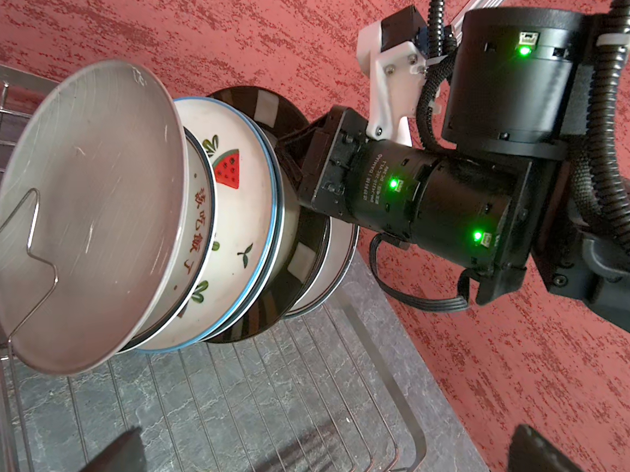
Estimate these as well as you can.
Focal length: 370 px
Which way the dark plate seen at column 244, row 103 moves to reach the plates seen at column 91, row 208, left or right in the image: left.
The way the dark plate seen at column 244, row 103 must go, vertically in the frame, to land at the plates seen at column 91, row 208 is down.
